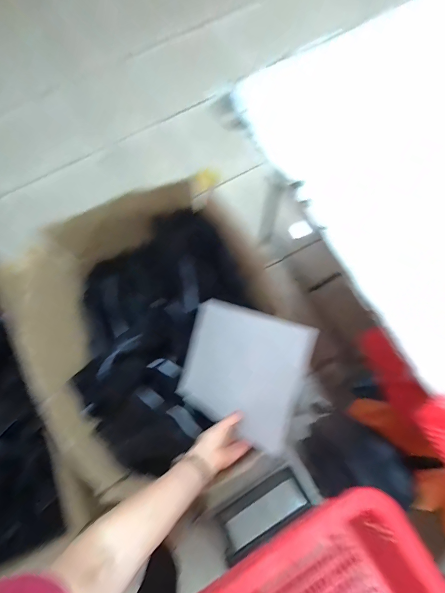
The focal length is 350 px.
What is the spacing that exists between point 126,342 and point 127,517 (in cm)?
48.7

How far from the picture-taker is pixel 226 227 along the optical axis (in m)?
0.83

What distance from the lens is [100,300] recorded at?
37.56 inches

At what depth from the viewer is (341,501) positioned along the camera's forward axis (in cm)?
38.6

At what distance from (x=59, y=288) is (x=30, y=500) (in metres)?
0.46

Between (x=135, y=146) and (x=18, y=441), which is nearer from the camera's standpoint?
(x=18, y=441)

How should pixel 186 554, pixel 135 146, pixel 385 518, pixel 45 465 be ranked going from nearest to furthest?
1. pixel 385 518
2. pixel 45 465
3. pixel 186 554
4. pixel 135 146

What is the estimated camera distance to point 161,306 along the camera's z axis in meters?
0.87

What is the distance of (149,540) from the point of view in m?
0.41

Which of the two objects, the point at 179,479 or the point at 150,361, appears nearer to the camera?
the point at 179,479

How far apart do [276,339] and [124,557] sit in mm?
413

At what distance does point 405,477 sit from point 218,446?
1.345 ft

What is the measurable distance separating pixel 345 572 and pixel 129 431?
0.48 metres

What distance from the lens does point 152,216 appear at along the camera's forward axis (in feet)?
2.87

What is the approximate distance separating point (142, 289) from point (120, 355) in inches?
7.69

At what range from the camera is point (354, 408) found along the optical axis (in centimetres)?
89.4

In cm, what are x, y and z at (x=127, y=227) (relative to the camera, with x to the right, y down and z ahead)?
(-23.9, -17.4, 87.1)

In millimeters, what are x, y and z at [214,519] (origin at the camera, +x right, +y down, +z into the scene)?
(-26, 694, 1073)

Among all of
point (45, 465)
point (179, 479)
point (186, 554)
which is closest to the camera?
point (179, 479)

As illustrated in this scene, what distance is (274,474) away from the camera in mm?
1097

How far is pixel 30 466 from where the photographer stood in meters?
0.67

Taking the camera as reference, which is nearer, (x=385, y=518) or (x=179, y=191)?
(x=385, y=518)

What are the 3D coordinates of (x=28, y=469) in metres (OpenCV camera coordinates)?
(-0.378, 0.335, 0.670)
